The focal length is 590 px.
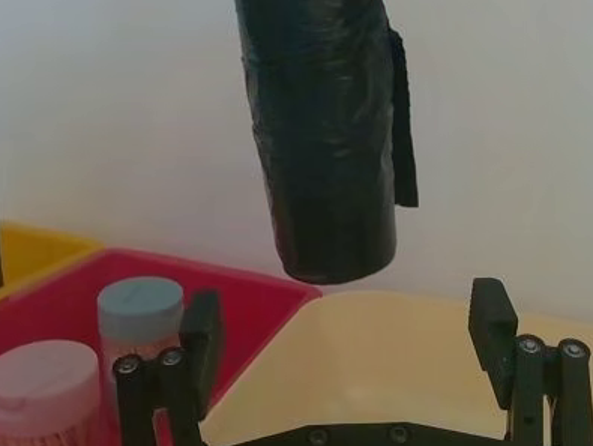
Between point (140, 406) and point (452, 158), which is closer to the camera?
point (140, 406)

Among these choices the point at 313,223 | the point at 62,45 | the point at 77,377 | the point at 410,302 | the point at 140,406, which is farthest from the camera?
the point at 62,45

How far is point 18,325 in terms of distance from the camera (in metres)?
0.38

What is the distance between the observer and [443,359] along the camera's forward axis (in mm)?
375

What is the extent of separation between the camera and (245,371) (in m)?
0.29

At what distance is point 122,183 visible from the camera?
0.49 meters

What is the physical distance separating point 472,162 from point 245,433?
0.22 m

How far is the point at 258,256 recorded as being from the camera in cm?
46.0

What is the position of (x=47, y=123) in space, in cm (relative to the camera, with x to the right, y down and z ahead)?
(-21.3, -8.6, 51.0)

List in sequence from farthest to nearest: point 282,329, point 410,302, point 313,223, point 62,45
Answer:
point 62,45, point 410,302, point 282,329, point 313,223

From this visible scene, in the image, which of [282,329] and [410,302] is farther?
[410,302]

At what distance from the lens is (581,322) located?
1.234 feet

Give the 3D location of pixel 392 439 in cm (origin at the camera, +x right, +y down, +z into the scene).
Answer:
(1.9, 4.2, 11.7)

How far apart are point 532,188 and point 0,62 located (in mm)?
445

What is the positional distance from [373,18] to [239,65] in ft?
0.89

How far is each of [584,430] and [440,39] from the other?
287 millimetres

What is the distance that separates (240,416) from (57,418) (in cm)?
8.1

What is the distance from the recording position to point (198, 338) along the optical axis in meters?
0.16

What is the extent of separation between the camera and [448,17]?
35.8cm

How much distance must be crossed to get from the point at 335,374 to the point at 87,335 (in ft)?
0.60

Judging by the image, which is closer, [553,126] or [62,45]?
[553,126]

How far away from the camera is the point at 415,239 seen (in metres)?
0.41

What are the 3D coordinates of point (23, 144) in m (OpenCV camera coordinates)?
(-0.241, -0.070, 0.527)
